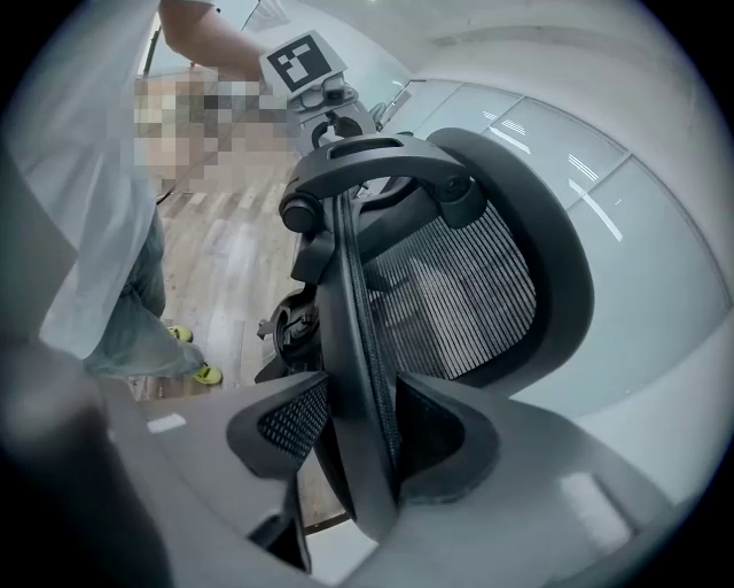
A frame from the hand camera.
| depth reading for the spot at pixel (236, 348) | 79 cm. |
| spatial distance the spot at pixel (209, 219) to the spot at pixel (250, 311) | 82 cm. |
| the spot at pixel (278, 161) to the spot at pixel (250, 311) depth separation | 98 cm. |
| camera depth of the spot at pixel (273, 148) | 200 cm. |
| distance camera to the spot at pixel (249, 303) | 95 cm. |
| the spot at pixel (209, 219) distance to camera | 99 cm. |
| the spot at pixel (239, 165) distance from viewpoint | 143 cm. |
